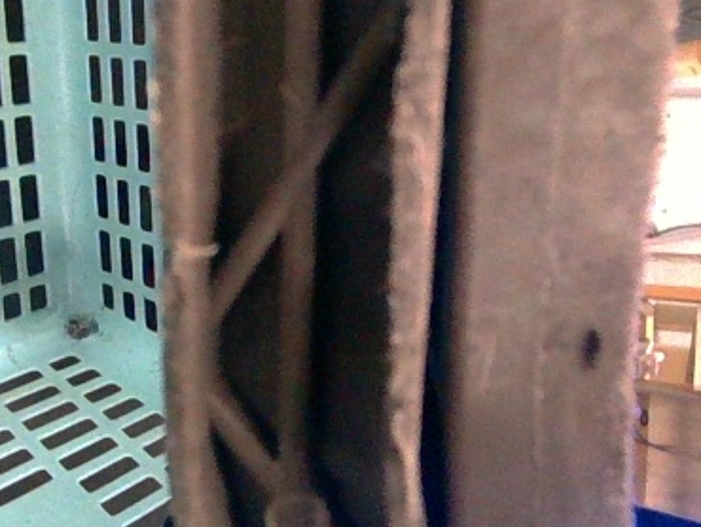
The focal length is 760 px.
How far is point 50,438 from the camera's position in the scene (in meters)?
0.300

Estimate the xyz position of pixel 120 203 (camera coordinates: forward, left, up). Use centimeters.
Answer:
(32.3, 10.1, 2.6)

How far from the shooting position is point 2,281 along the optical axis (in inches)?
13.38

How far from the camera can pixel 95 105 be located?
1.029 ft

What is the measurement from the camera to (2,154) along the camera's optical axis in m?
0.321

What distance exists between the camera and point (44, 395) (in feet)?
1.061

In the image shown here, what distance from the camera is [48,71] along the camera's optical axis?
1.047ft

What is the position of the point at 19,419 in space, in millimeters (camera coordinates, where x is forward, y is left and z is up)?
(310, 138, -65)

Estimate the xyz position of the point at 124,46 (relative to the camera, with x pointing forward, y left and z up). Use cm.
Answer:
(29.3, 9.1, 8.8)

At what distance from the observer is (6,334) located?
1.141 feet

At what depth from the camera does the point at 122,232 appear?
12.90 inches

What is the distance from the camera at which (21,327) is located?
1.158 feet
